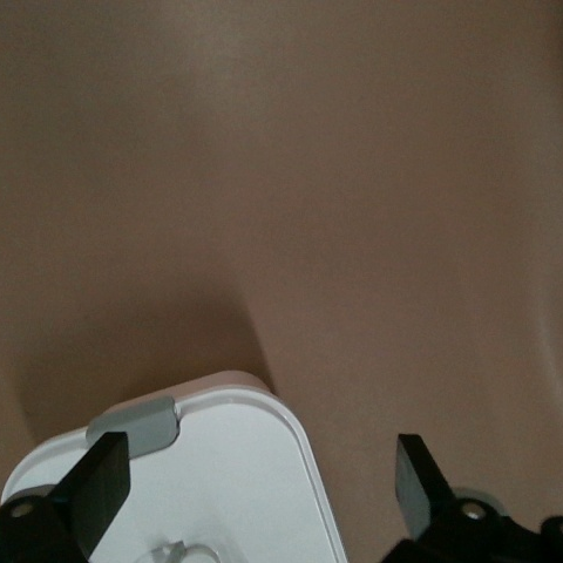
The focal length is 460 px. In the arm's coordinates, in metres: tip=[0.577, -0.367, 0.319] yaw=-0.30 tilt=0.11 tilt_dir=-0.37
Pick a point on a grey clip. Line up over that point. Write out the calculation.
Grey clip: pixel (150, 421)
Spot straight below the gripper: (246, 316)
Offset right in the image ~ -0.073 m
Offset up in the image ~ -0.049 m
Image right, in the arm's axes = (cos(yaw), sin(yaw)) = (cos(-0.30), sin(-0.30)) = (0.955, -0.296)
Image up, in the arm's axes = (-sin(yaw), cos(yaw)) = (0.296, 0.955)
Move = offset right * image right + offset up * image up = -0.073 * (0.955, -0.296) + (-0.049) * (0.296, 0.955) = (-0.084, -0.025) m
Target = tip + move = (0.577, -0.367) + (-0.084, -0.025) = (0.493, -0.392) m
Length of the move = sqrt((-0.084)**2 + (-0.025)**2) = 0.088 m
Already lined up (within 0.02 m)? 0.088 >= 0.02, so no
